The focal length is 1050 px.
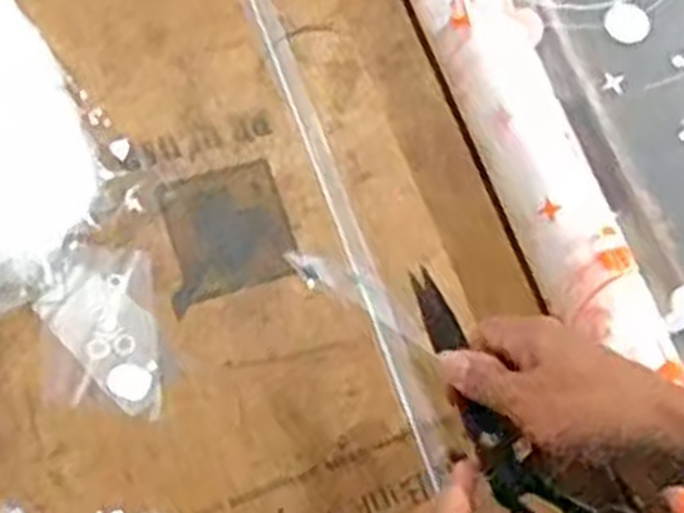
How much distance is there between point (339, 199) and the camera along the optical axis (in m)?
0.678

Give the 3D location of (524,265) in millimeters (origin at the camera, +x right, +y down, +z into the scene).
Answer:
(117, 6, 676)

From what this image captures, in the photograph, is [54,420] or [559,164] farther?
[559,164]

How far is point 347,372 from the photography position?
25.36 inches

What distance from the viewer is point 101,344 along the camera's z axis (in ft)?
2.038

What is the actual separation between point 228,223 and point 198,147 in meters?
0.055

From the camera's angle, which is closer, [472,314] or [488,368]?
[488,368]

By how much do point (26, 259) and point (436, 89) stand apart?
0.964ft

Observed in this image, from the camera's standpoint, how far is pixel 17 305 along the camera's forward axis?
0.596m

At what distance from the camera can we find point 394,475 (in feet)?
2.058

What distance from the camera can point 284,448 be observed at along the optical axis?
2.045 ft

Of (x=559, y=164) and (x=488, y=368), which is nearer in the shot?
(x=488, y=368)

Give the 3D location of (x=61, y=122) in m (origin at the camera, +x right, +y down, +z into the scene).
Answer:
(-0.173, -0.083, 0.645)

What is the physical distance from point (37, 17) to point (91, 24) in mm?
34

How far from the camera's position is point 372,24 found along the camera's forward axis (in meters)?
0.724

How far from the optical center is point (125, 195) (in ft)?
2.111

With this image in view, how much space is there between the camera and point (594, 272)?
0.636 m

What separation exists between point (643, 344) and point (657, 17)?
0.233 m

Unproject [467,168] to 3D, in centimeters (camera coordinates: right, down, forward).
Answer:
(8.4, -5.9, 70.1)

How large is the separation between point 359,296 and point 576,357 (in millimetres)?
177

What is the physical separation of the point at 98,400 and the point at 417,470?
0.634ft
